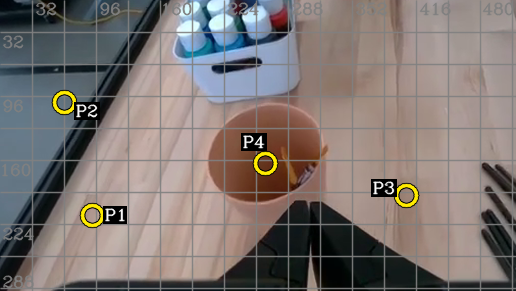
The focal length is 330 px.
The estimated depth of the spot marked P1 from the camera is 38 cm.
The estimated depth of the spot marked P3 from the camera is 30 cm.
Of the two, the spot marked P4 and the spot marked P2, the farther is the spot marked P2.
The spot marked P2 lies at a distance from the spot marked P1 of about 189 cm.
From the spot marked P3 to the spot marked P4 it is 15 cm.
